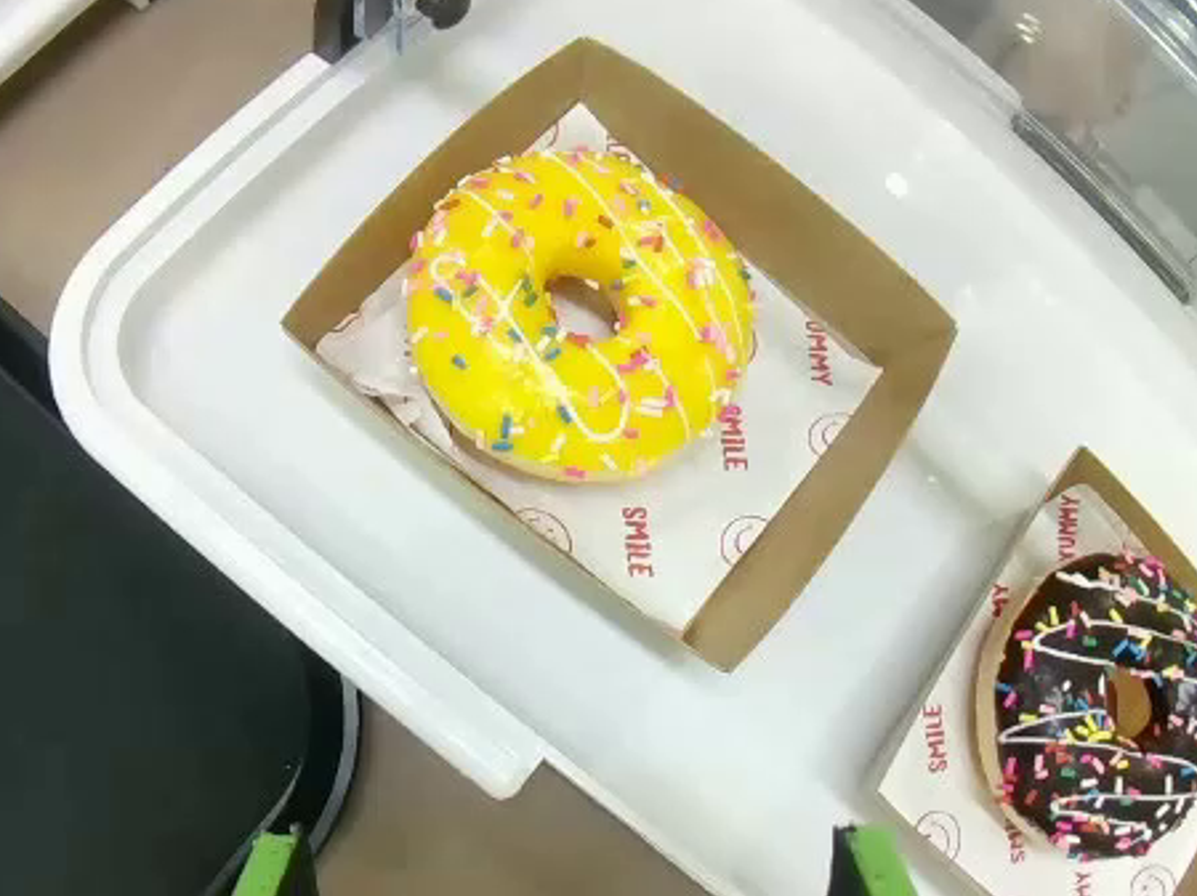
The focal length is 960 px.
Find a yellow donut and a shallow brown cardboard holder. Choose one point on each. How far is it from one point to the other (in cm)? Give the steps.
Yellow donut: pixel (562, 402), depth ~ 23.1 cm
Shallow brown cardboard holder: pixel (775, 216), depth ~ 26.4 cm
Difference across the image ~ 8.9 cm
Depth difference = 26.4 - 23.1 = 3.3 cm
Distance = sqrt(difference across the image**2 + depth difference**2) = sqrt(8.9**2 + 3.3**2) = 9.5 cm
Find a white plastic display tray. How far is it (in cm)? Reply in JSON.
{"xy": [432, 602], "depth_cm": 24.9}
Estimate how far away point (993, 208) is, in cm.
30.3
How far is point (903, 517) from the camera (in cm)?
27.7
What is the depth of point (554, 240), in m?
0.236
